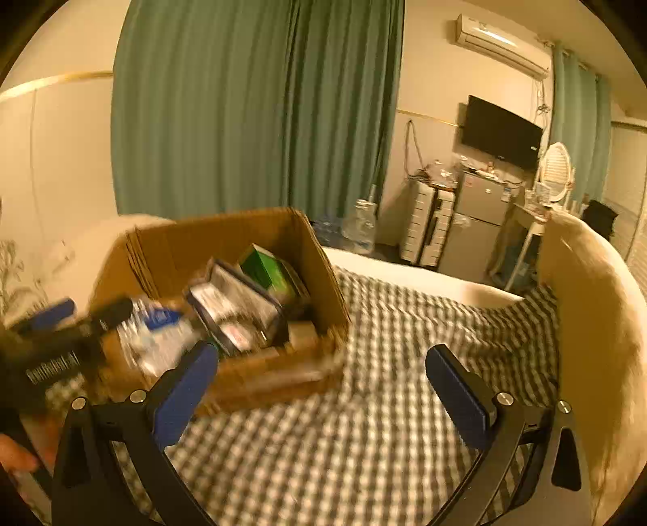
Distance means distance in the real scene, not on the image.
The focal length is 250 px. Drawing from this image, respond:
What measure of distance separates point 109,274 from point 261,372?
22.9cm

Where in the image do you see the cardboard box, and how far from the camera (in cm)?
(227, 308), 28.4 cm

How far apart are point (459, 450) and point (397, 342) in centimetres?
19.4

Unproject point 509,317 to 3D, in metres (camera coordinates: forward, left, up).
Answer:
(0.386, -0.368, -0.090)

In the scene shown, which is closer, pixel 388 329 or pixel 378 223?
pixel 388 329

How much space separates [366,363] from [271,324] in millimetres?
149

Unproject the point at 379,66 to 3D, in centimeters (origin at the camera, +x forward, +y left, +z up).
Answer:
(146.9, -45.9, 165.0)

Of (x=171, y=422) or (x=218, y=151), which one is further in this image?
(x=218, y=151)

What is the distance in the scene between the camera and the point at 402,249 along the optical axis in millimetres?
1780

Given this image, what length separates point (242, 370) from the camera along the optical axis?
17.1 centimetres

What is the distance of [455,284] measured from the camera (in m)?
0.518

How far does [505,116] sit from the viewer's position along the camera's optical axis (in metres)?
1.268

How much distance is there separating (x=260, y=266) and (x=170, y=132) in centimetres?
102.6

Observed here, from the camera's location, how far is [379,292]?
18.01 inches

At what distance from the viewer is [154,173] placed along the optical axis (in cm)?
85.9

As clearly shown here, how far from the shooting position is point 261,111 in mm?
1547

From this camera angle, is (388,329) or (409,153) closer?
(388,329)

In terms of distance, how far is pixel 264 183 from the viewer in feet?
6.493
